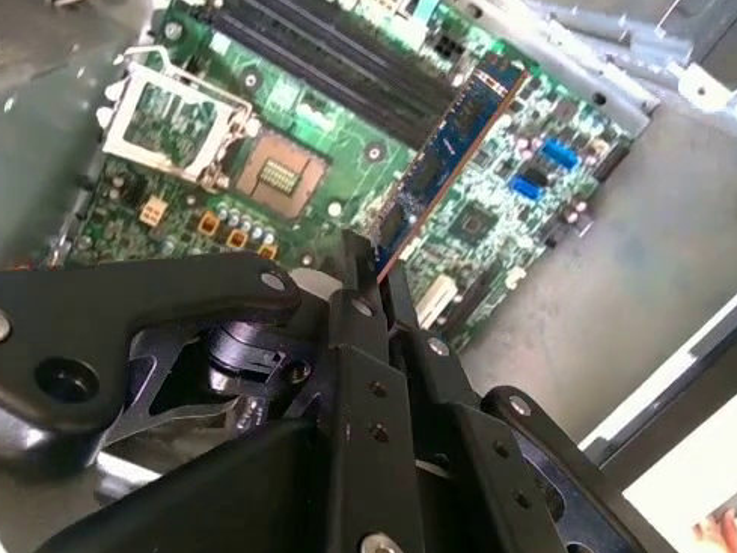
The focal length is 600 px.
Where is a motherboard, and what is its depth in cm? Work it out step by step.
Pixel: (296, 106)
Edge pixels: (121, 82), (598, 182)
Size in the image = sqrt((598 - 121)^2 + (182 - 82)^2) = 487 px
Physical size ≈ 25.9 cm
Distance = focal length * physical size / size in the image = 600 * 25.9 / 487 = 31.9 cm
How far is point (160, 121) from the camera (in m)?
0.315
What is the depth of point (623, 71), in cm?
30.6
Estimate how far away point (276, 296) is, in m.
0.114
